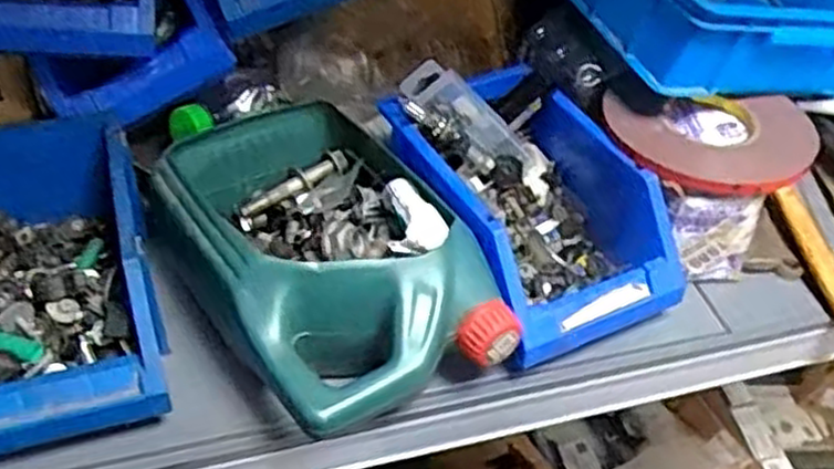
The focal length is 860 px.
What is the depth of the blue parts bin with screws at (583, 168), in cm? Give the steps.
Opposite edges: (474, 78), (613, 333)
Real span ≈ 24.3 cm
Span in the image = √((613 - 474)² + (333 - 78)²) = 290 px
Distance = focal length · real span / span in the image = 860 · 24.3 / 290 = 72.1 cm
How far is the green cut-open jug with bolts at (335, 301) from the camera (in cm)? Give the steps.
Opposite edges: (229, 123), (405, 401)
Real span ≈ 25.3 cm
Span in the image = √((405 - 229)² + (401 - 123)²) = 329 px
Distance = focal length · real span / span in the image = 860 · 25.3 / 329 = 66.1 cm
